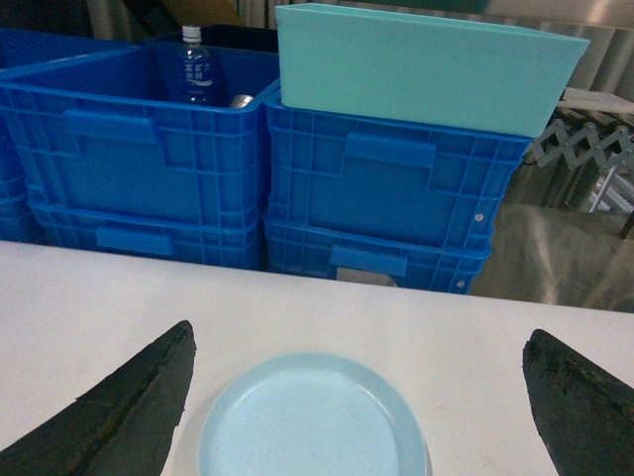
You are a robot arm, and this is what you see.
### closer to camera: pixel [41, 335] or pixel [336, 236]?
pixel [41, 335]

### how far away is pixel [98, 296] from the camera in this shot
approximately 46.9 centimetres

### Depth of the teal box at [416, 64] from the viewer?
approximately 41.4 centimetres

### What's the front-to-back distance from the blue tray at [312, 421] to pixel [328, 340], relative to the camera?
approximately 8.9 centimetres

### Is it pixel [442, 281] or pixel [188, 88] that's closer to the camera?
pixel [442, 281]

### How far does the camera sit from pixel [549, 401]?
approximately 9.0 centimetres

